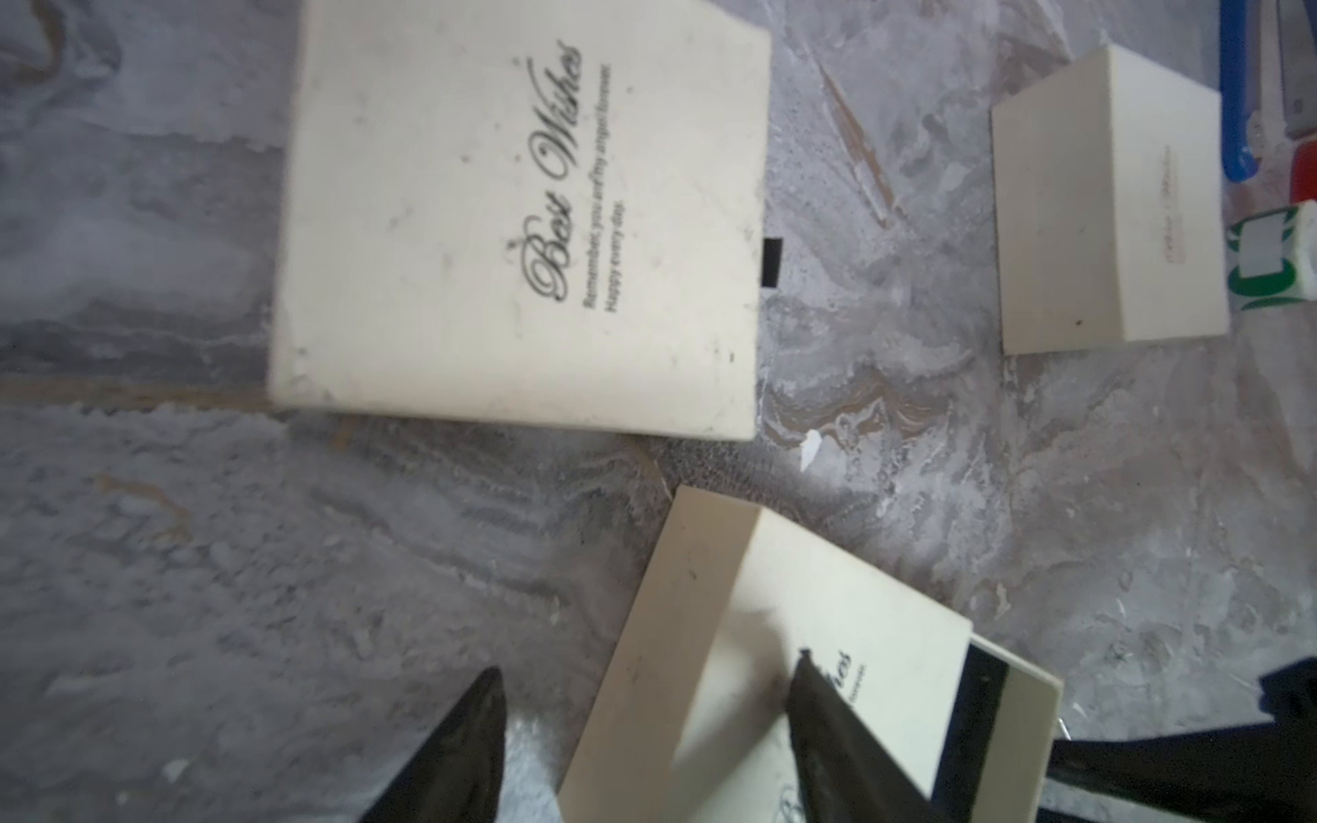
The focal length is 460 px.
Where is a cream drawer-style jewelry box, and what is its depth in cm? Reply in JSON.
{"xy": [523, 238], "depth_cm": 7.4}
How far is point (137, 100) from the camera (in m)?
0.08
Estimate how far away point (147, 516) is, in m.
0.08
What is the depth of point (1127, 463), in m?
0.23
